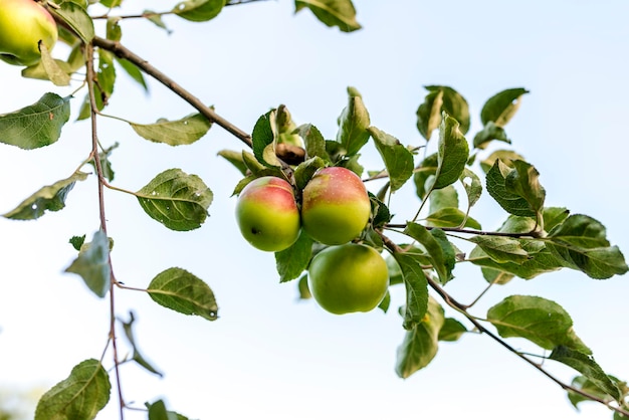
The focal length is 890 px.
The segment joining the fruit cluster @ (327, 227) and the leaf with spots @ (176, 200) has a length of 0.15 meters.
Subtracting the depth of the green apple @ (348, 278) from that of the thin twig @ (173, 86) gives 0.11 meters.
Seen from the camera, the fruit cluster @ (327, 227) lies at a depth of 0.67 meters.
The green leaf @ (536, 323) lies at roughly 0.81 meters from the camera.
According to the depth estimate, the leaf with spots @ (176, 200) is 0.74 meters from the camera.
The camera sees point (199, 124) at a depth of 0.82 meters.
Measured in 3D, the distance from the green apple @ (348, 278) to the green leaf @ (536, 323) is 0.21 meters.
